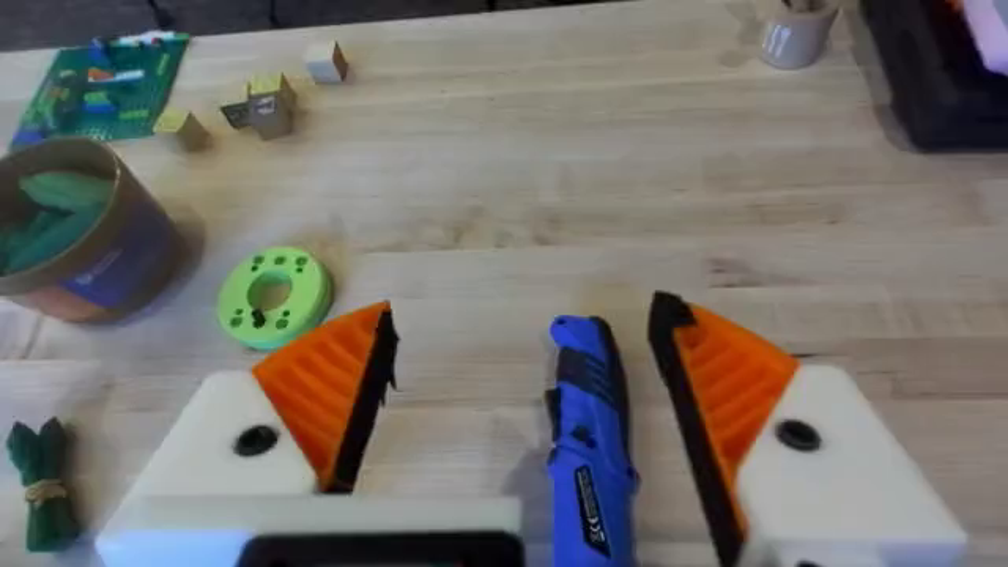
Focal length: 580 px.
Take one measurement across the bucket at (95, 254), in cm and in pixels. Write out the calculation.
Actual span ≈ 14.7 cm
Edge pixels: (90, 140), (90, 320)
Span in the image = 320 - 140 = 180 px
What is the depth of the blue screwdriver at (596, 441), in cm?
37.6
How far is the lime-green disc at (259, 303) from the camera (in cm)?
45.2
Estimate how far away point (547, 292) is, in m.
0.47
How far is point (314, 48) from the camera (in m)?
0.60
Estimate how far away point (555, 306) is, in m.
0.46
